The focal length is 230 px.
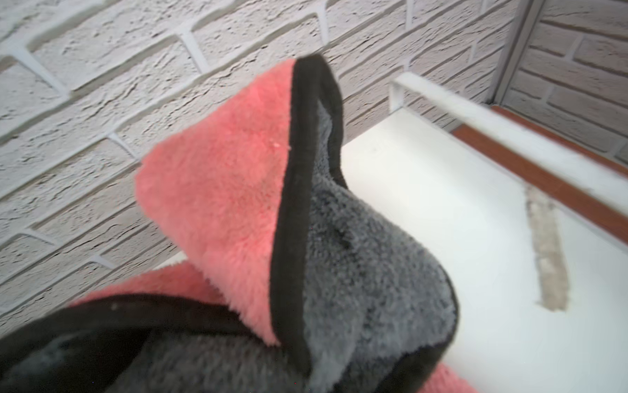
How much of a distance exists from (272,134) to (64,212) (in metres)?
0.41

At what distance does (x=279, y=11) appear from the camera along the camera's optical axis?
0.926 feet

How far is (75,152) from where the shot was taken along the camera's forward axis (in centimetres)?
27.1

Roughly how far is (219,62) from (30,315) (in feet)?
1.69

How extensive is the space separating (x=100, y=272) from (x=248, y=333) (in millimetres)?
504

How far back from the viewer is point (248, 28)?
280mm

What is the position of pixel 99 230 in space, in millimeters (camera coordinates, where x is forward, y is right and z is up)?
(346, -330, -49)

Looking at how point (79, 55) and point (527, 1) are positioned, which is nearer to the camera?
point (79, 55)

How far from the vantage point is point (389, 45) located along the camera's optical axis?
371 millimetres

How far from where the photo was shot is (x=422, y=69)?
42.4cm

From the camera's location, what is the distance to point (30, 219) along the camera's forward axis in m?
0.29

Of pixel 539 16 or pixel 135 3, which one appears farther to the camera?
pixel 539 16

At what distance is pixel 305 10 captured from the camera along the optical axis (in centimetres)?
29.3

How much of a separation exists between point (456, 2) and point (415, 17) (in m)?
0.07

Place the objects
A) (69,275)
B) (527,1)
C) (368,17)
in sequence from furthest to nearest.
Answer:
(527,1) > (69,275) > (368,17)

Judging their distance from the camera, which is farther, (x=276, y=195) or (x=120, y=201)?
(x=120, y=201)

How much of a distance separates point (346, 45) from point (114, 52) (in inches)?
11.21

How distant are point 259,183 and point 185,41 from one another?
0.29 metres

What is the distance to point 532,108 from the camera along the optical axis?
548 mm

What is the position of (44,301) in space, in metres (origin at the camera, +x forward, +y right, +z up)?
(0.375, -0.459, -0.166)

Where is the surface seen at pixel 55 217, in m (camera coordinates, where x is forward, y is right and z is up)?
(0.304, -0.354, -0.027)

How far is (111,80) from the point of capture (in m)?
0.25

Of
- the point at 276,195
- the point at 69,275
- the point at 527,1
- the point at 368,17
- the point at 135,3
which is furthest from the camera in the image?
the point at 527,1
